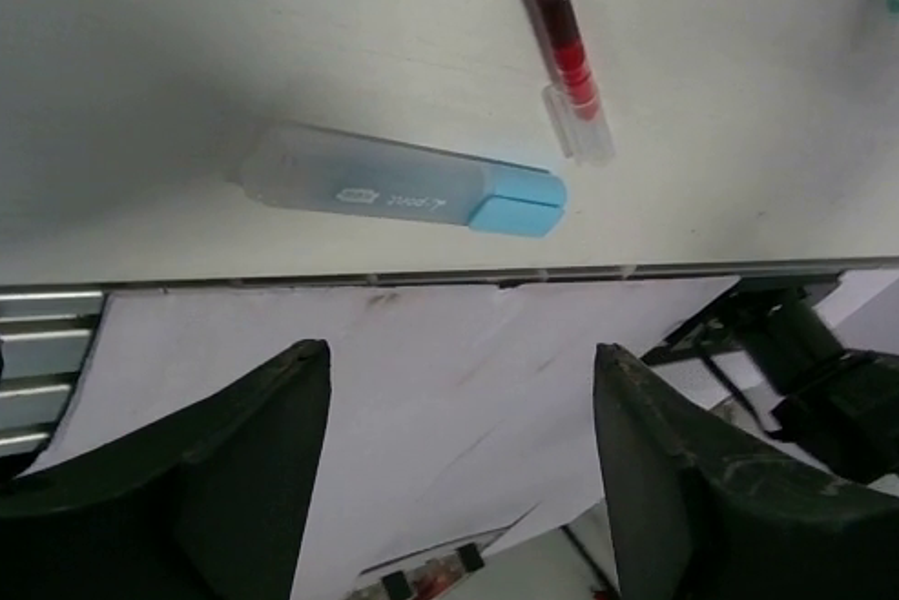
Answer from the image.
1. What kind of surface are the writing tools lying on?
A flat, whitish tabletop
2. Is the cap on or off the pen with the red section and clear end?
The cap is on
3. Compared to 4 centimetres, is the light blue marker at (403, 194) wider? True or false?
false
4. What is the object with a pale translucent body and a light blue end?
It is a highlighter marker.
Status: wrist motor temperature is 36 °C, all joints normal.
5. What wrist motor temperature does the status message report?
36 °C
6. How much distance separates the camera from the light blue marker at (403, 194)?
roughly 20.6 centimetres
